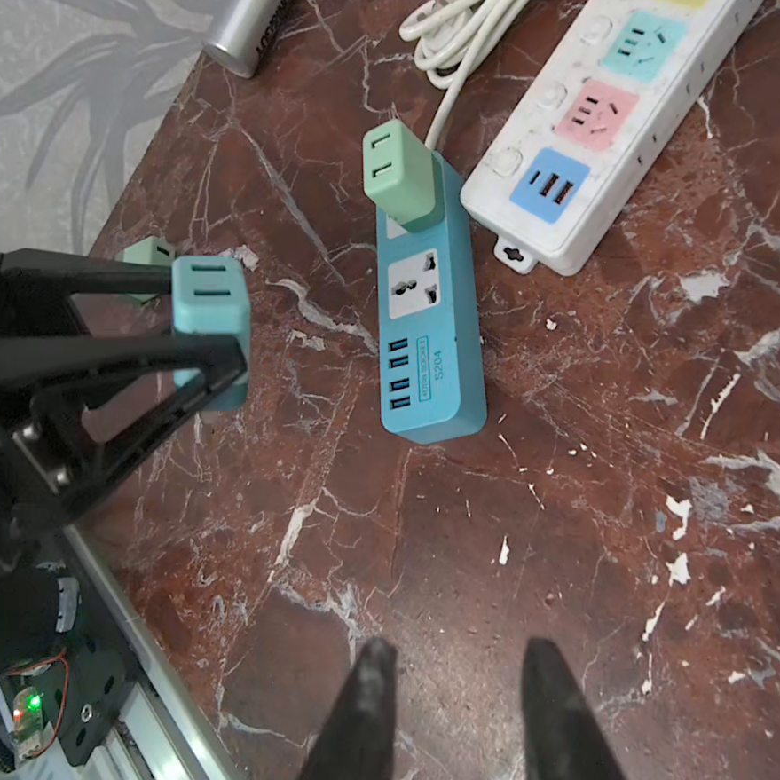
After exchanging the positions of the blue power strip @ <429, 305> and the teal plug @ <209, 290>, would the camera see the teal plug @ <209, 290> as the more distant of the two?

Yes.

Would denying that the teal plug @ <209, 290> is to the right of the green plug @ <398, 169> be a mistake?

No.

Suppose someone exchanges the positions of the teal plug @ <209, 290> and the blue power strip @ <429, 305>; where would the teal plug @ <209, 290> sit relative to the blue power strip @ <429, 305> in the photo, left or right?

Right.

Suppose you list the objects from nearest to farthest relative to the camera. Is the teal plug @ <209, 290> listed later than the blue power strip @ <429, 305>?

No.

